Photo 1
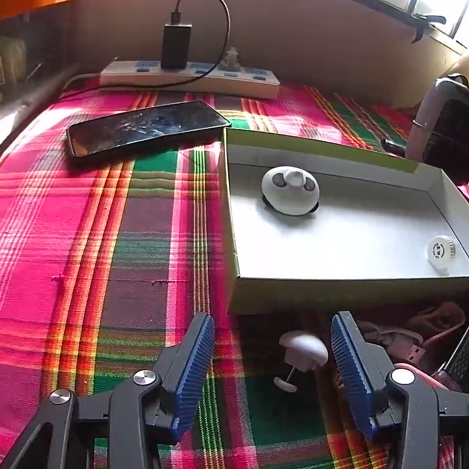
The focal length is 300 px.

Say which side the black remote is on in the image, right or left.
right
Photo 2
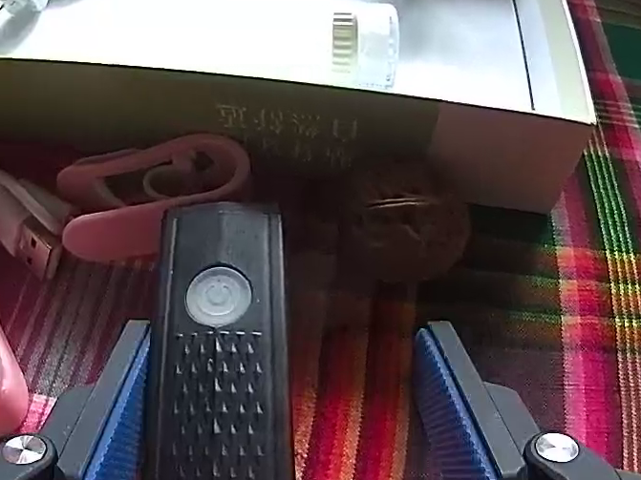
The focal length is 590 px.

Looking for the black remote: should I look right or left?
left
